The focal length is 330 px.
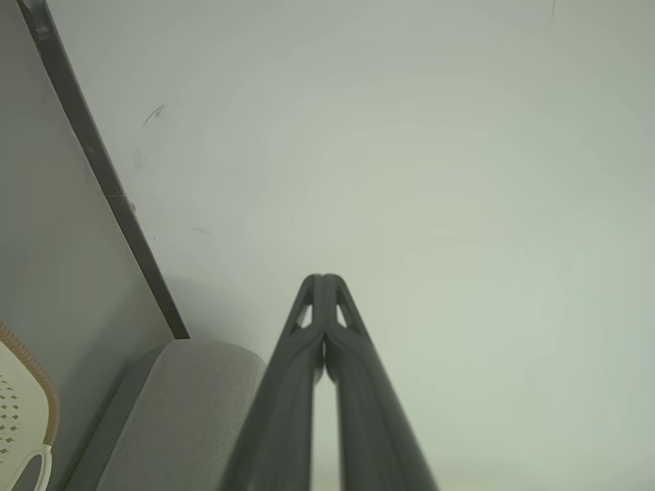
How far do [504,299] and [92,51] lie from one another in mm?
981

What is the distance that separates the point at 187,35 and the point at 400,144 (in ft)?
1.452

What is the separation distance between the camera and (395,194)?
2.355 feet

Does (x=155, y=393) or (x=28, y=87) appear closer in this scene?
(x=28, y=87)

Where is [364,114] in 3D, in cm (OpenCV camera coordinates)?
(7.1, -24.7, 63.7)

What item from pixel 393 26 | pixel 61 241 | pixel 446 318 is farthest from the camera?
pixel 446 318

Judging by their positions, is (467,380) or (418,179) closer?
(418,179)

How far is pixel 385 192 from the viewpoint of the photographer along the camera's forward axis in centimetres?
72.0

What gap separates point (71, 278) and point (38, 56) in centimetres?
43.4

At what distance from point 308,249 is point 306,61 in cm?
39.7

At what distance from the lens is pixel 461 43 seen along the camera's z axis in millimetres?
540

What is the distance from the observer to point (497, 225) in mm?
676

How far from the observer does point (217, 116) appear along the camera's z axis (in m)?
0.668

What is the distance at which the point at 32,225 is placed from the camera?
1.948 ft

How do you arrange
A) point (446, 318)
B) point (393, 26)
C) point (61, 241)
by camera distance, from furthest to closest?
point (446, 318), point (61, 241), point (393, 26)

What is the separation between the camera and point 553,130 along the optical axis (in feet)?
2.089

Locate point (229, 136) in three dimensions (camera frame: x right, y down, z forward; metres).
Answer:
(-0.199, -0.223, 0.685)

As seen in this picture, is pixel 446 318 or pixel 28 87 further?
pixel 446 318

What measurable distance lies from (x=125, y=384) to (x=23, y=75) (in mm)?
676

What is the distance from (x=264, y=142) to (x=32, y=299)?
525 mm

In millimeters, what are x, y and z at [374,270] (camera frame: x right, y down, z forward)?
(113, 61, 788)

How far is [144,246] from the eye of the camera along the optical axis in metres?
0.812

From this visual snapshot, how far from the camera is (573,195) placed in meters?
0.632
